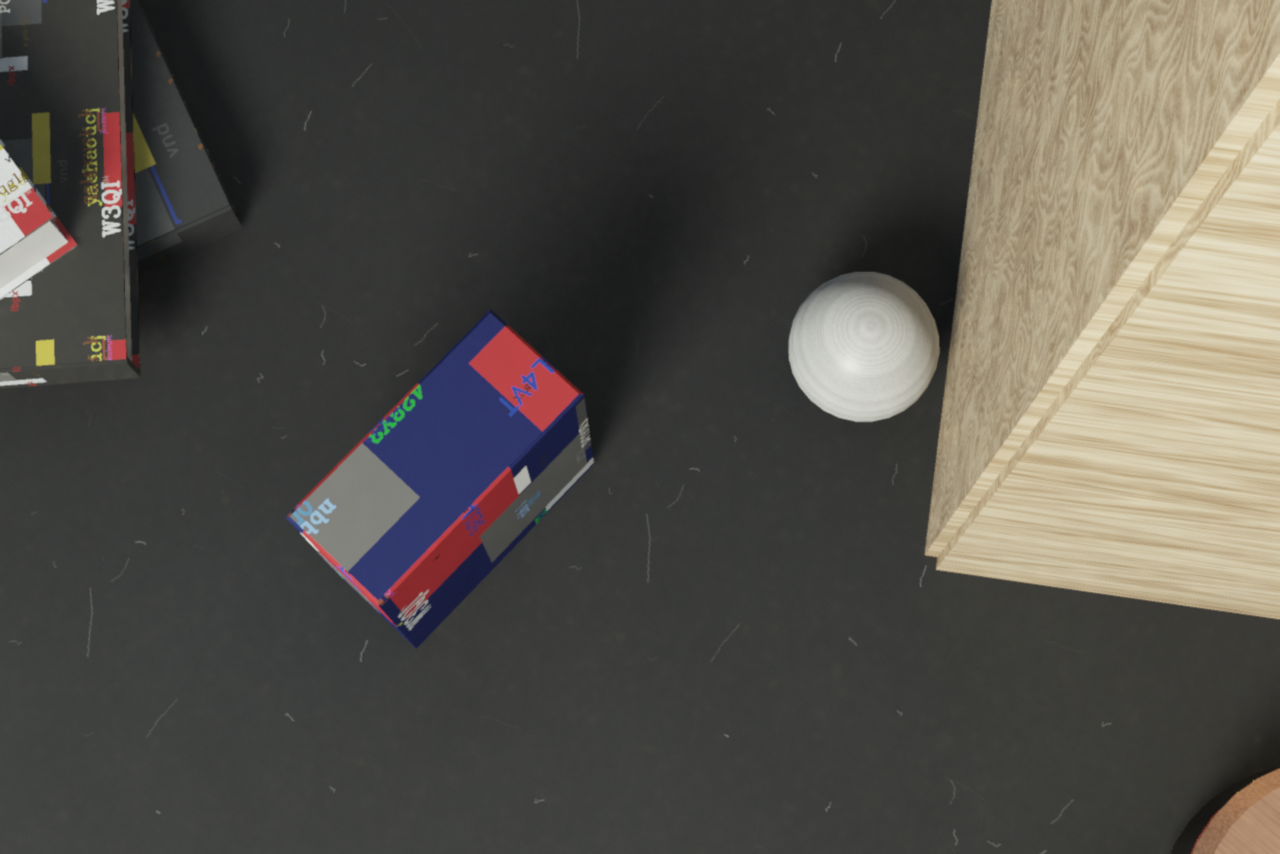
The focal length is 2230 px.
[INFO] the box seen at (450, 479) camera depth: 52.0 centimetres.
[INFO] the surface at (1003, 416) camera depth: 46.7 centimetres.
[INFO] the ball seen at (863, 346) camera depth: 57.2 centimetres.
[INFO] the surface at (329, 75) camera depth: 63.1 centimetres.
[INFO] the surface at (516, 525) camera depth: 57.9 centimetres.
